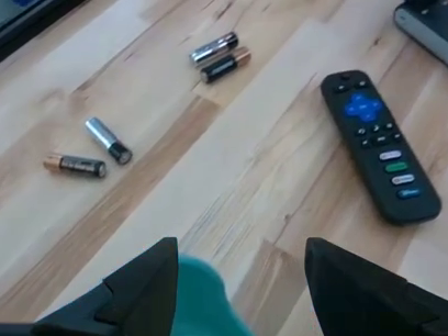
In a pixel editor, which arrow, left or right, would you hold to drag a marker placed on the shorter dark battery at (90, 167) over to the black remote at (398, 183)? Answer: Right.
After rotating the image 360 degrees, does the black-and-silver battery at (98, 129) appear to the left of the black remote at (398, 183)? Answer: Yes.
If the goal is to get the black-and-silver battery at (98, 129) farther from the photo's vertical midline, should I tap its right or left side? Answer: Right.
